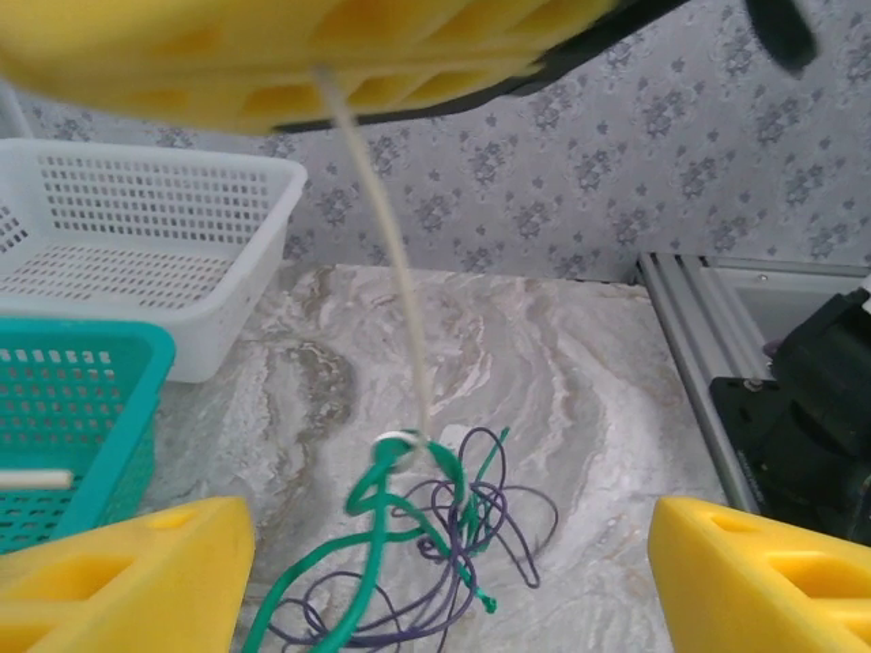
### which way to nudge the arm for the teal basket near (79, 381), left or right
left

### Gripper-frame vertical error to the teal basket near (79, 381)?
112 mm down

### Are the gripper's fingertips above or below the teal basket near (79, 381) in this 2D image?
below

